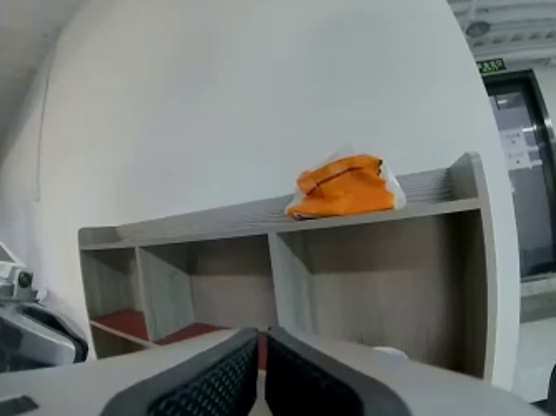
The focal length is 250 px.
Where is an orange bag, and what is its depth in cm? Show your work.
Pixel: (348, 188)
Opposite edges: (340, 158), (346, 216)
Apparent size = sqrt((346 - 340)^2 + (216 - 158)^2) = 58 px
Physical size: about 8.0 cm
Distance from the camera = focal length * physical size / apparent size = 250 * 8.0 / 58 = 34.5 cm
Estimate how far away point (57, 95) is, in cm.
113.3
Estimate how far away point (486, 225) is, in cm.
21.5
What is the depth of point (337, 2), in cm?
41.5
